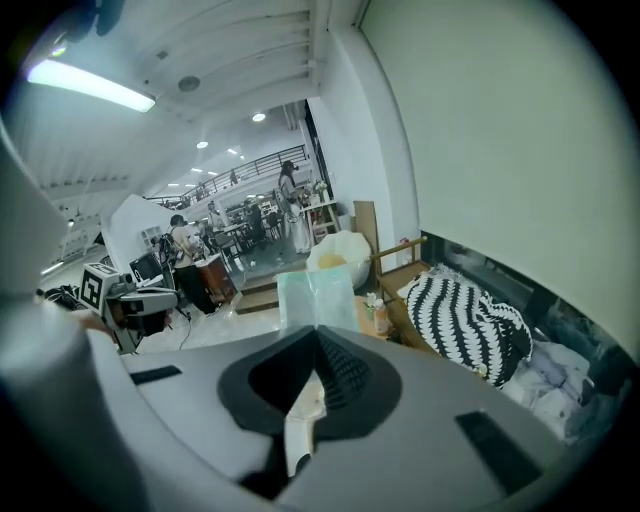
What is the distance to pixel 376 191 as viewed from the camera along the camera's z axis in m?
1.186

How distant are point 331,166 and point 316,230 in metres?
1.229

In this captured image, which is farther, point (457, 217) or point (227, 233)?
point (227, 233)

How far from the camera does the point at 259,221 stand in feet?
12.134

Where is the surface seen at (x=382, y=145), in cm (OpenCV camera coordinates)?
(43.9, -73.6, 86.3)

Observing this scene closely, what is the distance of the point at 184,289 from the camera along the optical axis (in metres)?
1.838

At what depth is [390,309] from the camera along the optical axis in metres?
0.858

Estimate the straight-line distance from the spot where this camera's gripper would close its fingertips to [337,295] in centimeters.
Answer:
3.2

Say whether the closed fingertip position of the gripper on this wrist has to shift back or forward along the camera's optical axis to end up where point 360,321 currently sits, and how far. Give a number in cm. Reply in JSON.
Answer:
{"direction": "forward", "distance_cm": 73.1}

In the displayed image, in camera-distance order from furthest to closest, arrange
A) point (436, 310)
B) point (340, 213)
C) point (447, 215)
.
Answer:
point (340, 213) > point (447, 215) > point (436, 310)

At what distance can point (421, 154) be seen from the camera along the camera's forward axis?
0.757m

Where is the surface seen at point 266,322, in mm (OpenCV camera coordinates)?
(-619, 833, 1667)

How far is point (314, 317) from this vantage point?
0.372 ft

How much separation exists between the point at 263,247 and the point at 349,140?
3159 millimetres

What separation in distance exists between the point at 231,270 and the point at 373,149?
10.704ft

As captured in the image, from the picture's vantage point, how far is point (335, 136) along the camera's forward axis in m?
1.714

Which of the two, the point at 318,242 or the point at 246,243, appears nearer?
the point at 318,242

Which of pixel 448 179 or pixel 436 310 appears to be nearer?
pixel 436 310

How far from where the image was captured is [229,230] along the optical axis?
3390mm

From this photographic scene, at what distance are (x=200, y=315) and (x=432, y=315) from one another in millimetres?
2977

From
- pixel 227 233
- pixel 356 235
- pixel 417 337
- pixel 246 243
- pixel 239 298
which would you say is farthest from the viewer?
pixel 246 243

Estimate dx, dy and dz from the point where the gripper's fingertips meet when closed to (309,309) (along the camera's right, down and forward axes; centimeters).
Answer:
(0.0, -0.8, 0.9)

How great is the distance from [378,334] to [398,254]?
69.4 centimetres

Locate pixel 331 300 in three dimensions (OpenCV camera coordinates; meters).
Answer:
(0.011, 0.038, 0.118)

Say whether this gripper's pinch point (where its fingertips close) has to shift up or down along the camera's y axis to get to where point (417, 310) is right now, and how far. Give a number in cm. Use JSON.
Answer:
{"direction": "down", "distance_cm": 15.0}

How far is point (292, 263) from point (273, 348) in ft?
8.126

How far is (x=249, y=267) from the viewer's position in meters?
2.857
